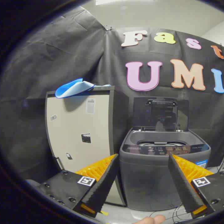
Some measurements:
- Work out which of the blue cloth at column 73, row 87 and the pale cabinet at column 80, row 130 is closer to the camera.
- the blue cloth
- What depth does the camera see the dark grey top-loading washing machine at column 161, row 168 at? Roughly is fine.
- 0.27 meters
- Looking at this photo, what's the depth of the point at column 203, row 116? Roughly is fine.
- 0.59 meters
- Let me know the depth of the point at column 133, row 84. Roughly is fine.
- 0.79 meters
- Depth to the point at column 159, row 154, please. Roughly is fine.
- 0.29 meters
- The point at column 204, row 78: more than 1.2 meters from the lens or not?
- no
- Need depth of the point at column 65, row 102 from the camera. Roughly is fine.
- 0.37 meters
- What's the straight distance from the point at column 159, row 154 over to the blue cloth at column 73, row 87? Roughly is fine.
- 0.38 meters
